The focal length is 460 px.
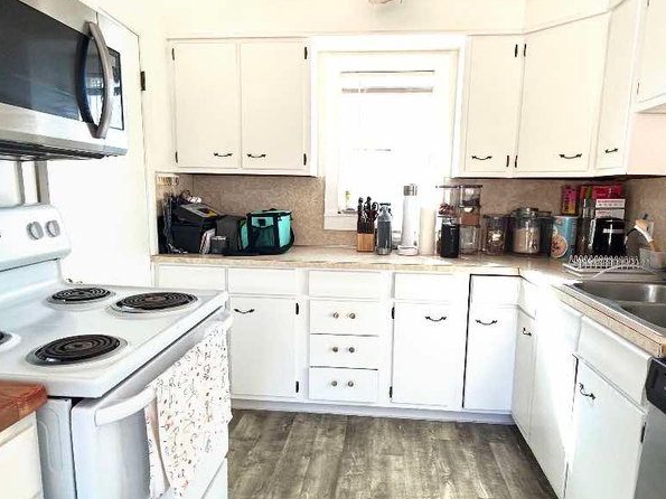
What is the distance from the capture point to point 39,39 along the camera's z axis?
1.09 m

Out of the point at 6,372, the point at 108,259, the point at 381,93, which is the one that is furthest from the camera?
the point at 381,93

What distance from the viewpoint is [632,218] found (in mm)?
2462

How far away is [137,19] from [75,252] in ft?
4.16

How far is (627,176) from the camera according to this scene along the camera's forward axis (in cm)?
227

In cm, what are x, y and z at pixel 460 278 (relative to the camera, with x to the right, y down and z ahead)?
(66, 15, 232)

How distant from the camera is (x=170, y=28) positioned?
103 inches

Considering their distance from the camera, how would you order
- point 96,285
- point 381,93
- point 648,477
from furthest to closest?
point 381,93, point 96,285, point 648,477

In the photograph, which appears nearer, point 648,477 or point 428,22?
point 648,477

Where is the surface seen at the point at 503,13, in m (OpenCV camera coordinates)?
(0.89, -1.23, 2.41)

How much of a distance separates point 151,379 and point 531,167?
2171mm

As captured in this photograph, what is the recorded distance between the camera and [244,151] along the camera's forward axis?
267 cm

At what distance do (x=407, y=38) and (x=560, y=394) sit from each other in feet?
6.48

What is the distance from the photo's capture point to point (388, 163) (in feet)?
9.71

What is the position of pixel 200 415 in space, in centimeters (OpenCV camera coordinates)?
(-36, 46, 124)

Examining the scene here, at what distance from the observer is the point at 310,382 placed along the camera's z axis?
2.48 metres

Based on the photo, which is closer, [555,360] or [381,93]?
[555,360]

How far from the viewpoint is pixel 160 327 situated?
115 centimetres

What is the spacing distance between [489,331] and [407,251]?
0.64 metres

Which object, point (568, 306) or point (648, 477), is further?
point (568, 306)

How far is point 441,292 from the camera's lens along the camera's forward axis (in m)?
2.34

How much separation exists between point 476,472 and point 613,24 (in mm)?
2134

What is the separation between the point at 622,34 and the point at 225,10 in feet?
6.53
